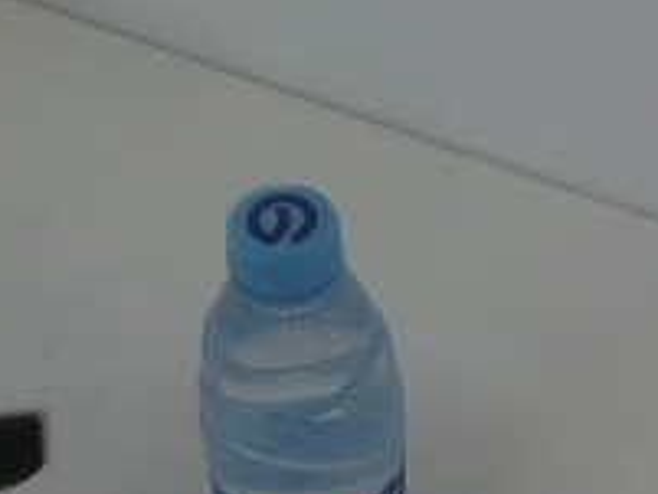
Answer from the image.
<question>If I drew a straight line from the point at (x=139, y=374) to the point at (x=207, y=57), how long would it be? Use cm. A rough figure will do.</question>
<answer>18 centimetres.</answer>
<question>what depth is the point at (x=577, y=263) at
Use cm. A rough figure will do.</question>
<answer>60 centimetres.</answer>
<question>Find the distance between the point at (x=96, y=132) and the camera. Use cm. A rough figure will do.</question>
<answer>66 centimetres.</answer>
